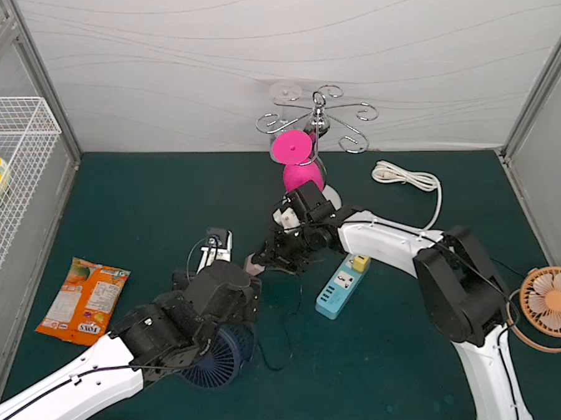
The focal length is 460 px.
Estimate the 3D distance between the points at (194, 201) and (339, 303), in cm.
43.7
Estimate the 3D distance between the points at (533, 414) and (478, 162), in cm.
71.2
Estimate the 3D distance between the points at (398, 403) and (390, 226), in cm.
36.4
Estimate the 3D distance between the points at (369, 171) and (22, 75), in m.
0.849
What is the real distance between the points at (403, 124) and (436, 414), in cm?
70.2
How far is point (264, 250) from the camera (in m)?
0.923
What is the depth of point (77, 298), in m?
0.936
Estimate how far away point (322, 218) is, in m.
0.784
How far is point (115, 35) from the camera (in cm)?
100.8
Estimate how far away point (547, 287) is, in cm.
87.9
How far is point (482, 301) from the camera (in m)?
0.584
